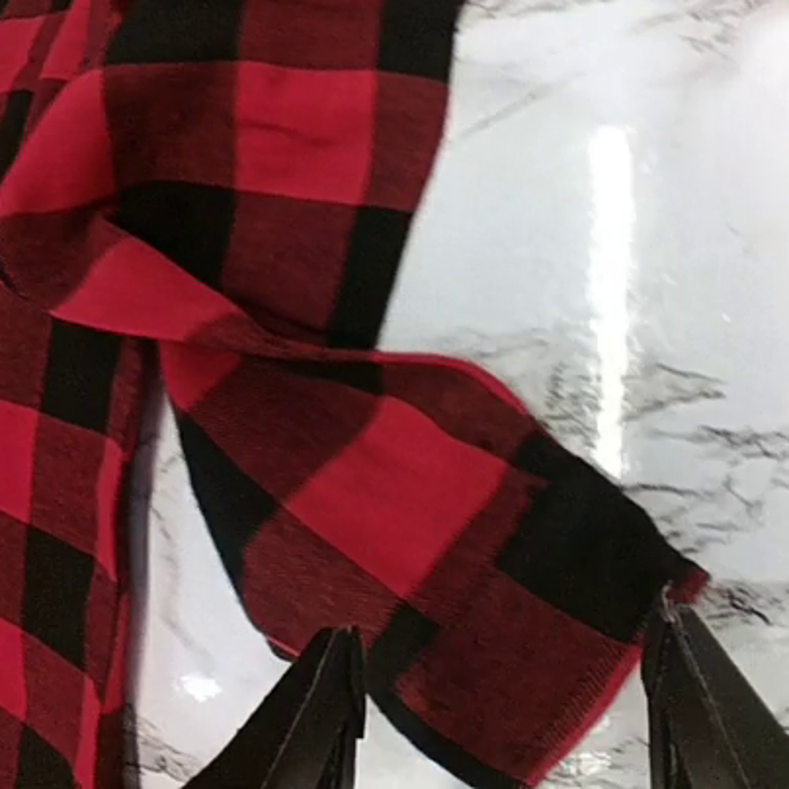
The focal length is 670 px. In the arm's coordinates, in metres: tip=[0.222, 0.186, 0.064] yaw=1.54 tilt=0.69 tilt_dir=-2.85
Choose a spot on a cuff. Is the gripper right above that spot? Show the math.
Cuff: pixel (457, 536)
Where the gripper would land: (533, 602)
Gap right in the image ≈ -0.016 m
Gap up in the image ≈ 0.015 m
Image right, in the arm's axes = (cos(yaw), sin(yaw)) = (cos(1.54), sin(1.54)) = (0.031, 1.000)
Image up, in the arm's axes = (-sin(yaw), cos(yaw)) = (-1.000, 0.031)
Move = gap right × image right + gap up × image up = -0.016 × (0.031, 1.000) + 0.015 × (-1.000, 0.031) = (-0.015, -0.016) m
Target = tip + move = (0.222, 0.186) + (-0.015, -0.016) = (0.207, 0.170) m
Length of the move = √((-0.015)² + (-0.016)²) = 0.022 m
Lined up (within 0.02 m)? 0.022 ≥ 0.02, so no
